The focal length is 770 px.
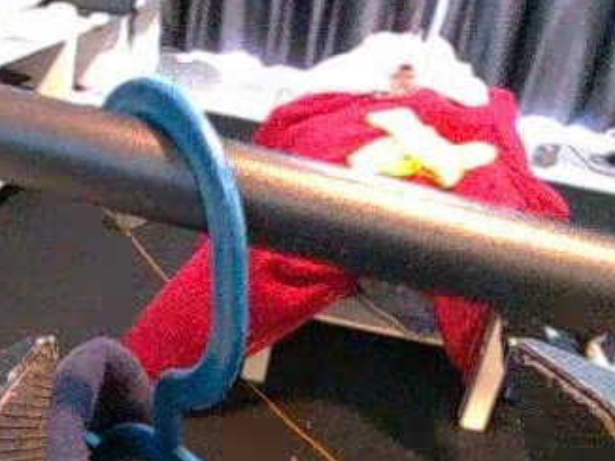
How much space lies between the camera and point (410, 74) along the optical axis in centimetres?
154.6

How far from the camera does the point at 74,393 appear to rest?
0.503 ft

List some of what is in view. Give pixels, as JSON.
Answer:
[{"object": "blue plastic hanger", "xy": [229, 301]}]

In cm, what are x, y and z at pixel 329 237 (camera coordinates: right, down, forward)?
(0.3, 0.1, 12.9)

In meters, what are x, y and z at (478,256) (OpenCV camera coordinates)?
(0.027, 0.004, 0.127)

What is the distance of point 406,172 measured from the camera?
1.29 metres

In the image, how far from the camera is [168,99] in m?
0.13

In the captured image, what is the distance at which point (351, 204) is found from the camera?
12.9 cm

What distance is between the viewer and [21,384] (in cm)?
8.9

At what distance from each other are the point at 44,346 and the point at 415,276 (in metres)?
0.06

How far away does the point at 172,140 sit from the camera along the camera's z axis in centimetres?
13.1

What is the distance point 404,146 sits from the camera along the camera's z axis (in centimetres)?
133.1

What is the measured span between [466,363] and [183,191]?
3.456 ft

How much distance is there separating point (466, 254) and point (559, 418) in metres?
0.04
